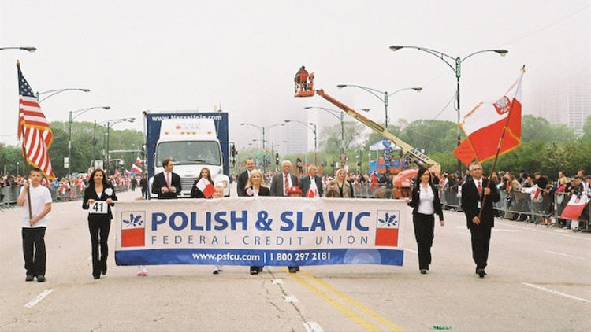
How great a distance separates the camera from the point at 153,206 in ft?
41.5

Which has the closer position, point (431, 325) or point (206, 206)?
point (431, 325)

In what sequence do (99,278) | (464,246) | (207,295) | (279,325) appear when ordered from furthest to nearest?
(464,246) → (99,278) → (207,295) → (279,325)

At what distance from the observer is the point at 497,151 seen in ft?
43.4

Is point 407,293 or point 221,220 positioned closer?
point 407,293

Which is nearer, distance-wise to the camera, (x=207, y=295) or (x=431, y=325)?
(x=431, y=325)

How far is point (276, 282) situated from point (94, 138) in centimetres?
6934

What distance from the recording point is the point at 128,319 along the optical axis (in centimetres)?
860

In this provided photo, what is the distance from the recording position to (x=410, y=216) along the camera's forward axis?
31.8 metres

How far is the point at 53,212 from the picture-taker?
3925cm

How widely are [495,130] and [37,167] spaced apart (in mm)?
8160

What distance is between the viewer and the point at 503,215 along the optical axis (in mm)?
31281

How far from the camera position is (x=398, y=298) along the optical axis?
1001 centimetres

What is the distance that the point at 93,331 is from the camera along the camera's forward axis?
315 inches

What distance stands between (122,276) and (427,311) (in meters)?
5.57

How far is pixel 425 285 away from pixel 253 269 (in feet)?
9.49

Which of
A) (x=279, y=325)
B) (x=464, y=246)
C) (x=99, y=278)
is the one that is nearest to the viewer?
(x=279, y=325)

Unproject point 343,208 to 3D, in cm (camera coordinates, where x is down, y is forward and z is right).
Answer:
(70, 1279, 79)

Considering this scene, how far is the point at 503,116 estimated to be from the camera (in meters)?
13.9

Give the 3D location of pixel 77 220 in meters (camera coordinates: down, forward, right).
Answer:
(2.19, 30.84, -8.72)

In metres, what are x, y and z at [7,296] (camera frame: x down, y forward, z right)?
(1.80, 10.59, -3.96)

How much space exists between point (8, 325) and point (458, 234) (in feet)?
53.8

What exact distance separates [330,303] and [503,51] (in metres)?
29.4
